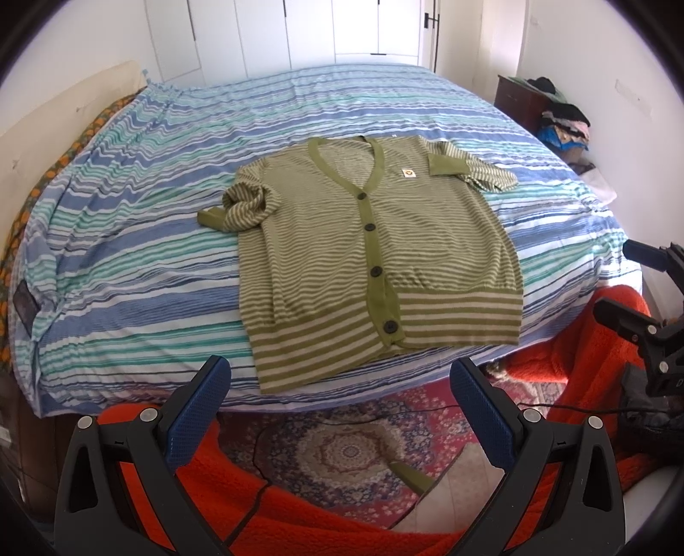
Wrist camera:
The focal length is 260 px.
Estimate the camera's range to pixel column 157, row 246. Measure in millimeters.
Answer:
423
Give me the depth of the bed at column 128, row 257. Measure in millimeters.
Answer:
415
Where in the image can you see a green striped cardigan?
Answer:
column 367, row 261
